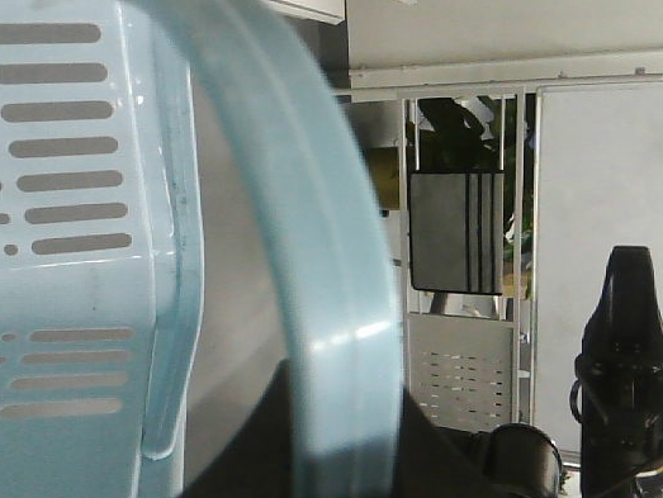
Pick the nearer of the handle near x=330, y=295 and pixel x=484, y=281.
The handle near x=330, y=295.

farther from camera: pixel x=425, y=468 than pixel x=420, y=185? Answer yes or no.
No.

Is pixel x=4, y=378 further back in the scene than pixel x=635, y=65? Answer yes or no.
No.

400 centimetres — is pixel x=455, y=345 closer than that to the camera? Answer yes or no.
Yes.

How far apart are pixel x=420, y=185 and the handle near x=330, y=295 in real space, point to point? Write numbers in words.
One hundred ninety-eight centimetres.

